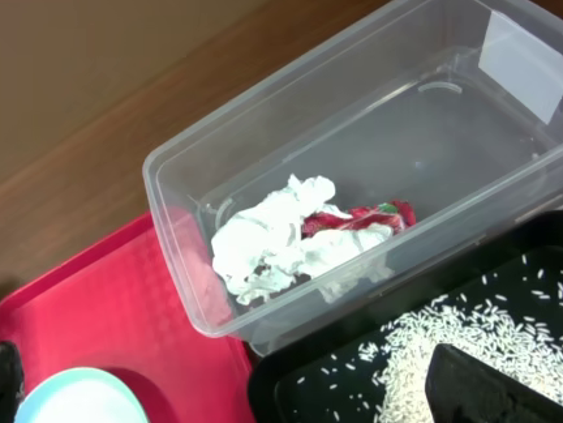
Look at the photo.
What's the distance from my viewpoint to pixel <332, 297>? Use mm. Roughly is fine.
319 mm
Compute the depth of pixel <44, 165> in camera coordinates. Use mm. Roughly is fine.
577 mm
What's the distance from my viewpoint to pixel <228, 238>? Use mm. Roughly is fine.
372 mm
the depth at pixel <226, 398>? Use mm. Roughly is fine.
356 mm
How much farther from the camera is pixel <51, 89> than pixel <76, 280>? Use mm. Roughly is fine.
69 mm
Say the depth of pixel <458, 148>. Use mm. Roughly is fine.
402 mm
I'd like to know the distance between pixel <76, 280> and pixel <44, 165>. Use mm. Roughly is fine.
217 mm
